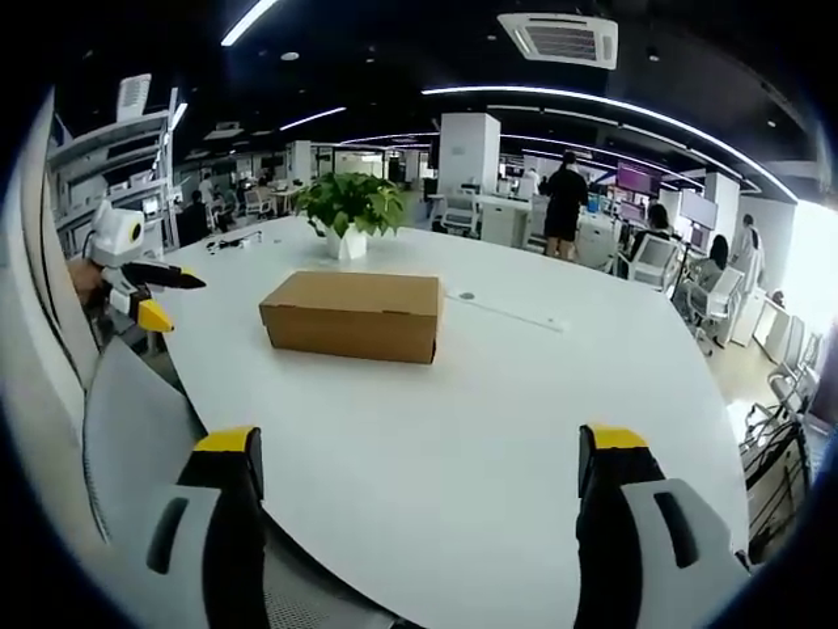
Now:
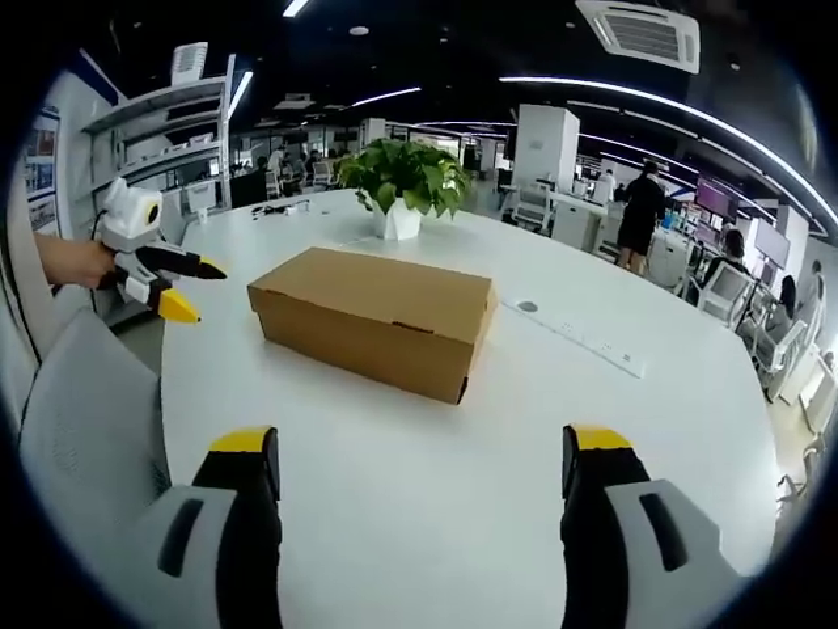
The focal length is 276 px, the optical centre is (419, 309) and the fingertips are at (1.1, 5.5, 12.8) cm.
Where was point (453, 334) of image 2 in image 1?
[424, 312]
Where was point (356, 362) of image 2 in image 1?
[350, 348]
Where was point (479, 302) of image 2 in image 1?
[435, 293]
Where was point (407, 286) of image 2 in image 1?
[382, 290]
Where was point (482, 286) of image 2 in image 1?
[432, 282]
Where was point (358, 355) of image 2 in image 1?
[355, 342]
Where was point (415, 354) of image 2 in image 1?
[396, 332]
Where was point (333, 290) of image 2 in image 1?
[331, 299]
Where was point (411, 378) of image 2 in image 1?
[393, 350]
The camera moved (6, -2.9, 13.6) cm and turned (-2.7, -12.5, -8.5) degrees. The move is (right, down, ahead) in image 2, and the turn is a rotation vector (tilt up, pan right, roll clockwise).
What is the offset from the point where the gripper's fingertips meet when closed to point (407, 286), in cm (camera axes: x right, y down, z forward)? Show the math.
Same point in image 1: (382, 290)
Lens distortion: small
With the camera's turn undone = (382, 290) rotated by (2.7, 12.5, 8.5) degrees = (446, 276)
Parallax in x = 446 − 407 = 39 px
Pixels from centre = 446 − 419 = 27 px
Depth = (focal length × move right − pixels from centre × move ahead) ÷ parallax = (276 × 6 − 27 × 13.6) ÷ 39 = (1656 − 367.2) ÷ 39 = 1288.8 ÷ 39 = 33.0 cm
Right of the camera = (x − centre x) × depth ÷ focal length = (407 − 419) × 33.0 ÷ 276 = -1.4 cm
Down from the camera = (y − centre y) × depth ÷ focal length = (286 − 309) × 33.0 ÷ 276 = -2.8 cm
From the fingertips = (right, down, depth) − fingertips = (-1.4, -2.8, 33.0) − (1.1, 5.5, 12.8) = (-2.5, -8.3, 20.2) cm
Between the fingers? no
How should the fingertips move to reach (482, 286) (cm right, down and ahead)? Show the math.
Same point in image 1: (432, 282)
Lens distortion: small
With the camera's turn undone = (432, 282) rotated by (2.7, 12.5, 8.5) degrees = (499, 274)
Parallax in x = 499 − 482 = 17 px
Pixels from centre = 499 − 419 = 80 px
Depth = (focal length × move right − pixels from centre × move ahead) ÷ parallax = (276 × 6 − 80 × 13.6) ÷ 17 = (1656 − 1088) ÷ 17 = 568 ÷ 17 = 33.4 cm
Right of the camera ≈ 7.8 cm
Down from the camera ≈ -2.9 cm
From the fingertips = (right, down, depth) − fingertips = (7.8, -2.9, 33.4) − (1.1, 5.5, 12.8) = (6.7, -8.4, 20.6) cm
Between the fingers? no
